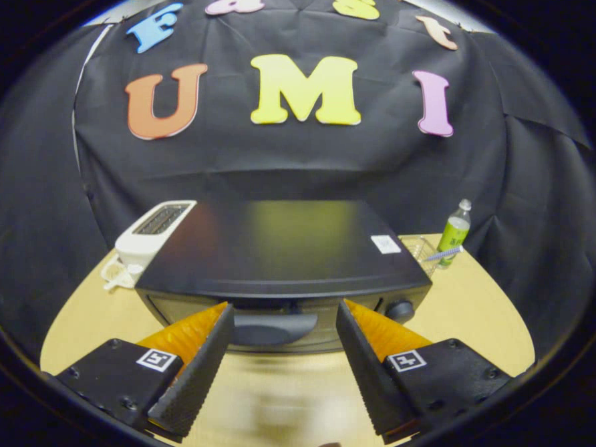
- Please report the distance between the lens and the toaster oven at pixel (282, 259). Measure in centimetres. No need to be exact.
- roughly 21 cm
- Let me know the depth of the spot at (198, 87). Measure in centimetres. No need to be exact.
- roughly 51 cm
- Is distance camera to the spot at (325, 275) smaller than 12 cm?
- no
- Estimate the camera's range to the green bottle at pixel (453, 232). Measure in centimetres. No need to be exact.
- roughly 41 cm
